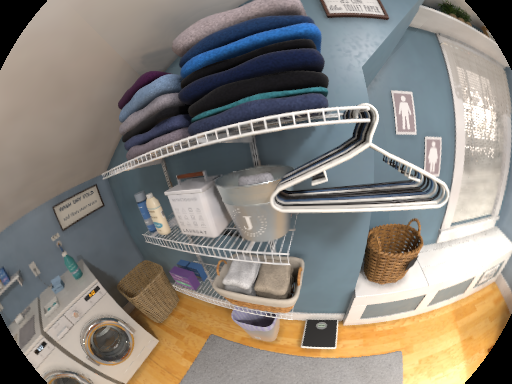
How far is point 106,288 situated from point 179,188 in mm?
1598

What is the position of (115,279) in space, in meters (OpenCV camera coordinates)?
(-1.453, 0.905, 1.175)

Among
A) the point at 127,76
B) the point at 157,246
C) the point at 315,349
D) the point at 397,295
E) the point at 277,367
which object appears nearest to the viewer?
the point at 127,76

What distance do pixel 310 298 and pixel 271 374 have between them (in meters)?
0.64

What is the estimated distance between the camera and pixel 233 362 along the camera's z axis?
788 millimetres

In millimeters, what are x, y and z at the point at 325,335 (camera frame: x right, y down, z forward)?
(499, 1031, 847)

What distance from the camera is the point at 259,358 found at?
80.8 cm

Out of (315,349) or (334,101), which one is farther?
(315,349)

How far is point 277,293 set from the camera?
61.2 cm

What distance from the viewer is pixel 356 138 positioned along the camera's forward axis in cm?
32.1

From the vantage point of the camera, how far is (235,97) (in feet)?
1.02

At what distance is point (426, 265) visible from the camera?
0.68m

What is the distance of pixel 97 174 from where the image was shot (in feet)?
3.66

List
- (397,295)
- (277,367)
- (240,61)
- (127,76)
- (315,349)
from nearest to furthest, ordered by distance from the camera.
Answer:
(240,61)
(127,76)
(397,295)
(277,367)
(315,349)

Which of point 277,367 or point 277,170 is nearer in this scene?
point 277,170

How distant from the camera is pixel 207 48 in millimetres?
276

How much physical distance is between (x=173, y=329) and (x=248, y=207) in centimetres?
153.0

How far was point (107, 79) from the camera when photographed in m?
0.43

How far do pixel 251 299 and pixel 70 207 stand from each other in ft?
5.41

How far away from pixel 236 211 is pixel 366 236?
2.013 ft

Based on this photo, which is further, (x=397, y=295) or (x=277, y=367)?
(x=277, y=367)

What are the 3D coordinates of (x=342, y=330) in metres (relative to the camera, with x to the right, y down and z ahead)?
(0.654, 1.047, 0.871)

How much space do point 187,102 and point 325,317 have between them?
1.50 m
